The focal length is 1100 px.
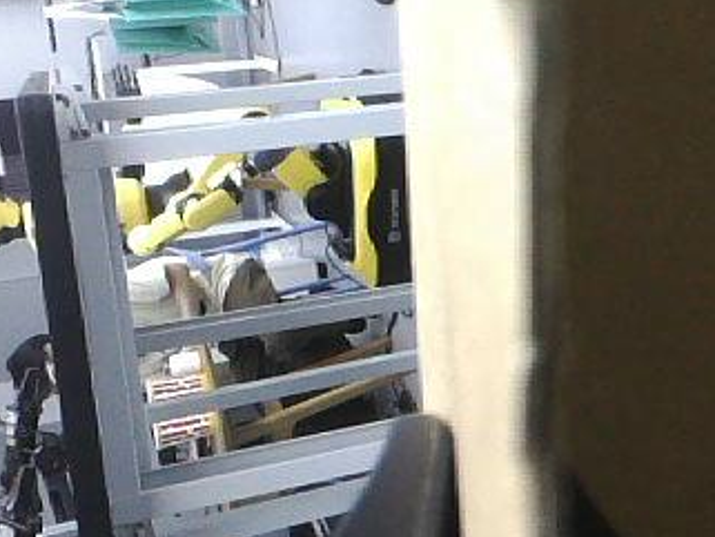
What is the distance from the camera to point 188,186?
140.39 inches

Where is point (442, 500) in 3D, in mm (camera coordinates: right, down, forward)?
(8, 20, 98)

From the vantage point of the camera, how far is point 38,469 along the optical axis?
2.103 m

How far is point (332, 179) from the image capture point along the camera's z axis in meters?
3.163

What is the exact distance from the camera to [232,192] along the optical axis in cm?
344.9

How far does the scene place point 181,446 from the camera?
2.230 metres

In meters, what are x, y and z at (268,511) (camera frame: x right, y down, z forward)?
(-0.138, 0.384, 1.800)

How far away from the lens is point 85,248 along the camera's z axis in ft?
5.528

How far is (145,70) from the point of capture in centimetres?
367.2

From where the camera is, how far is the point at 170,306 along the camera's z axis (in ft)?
11.260

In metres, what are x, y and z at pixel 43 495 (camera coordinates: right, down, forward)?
(-0.576, 0.419, 2.153)

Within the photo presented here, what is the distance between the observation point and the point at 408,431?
0.367ft
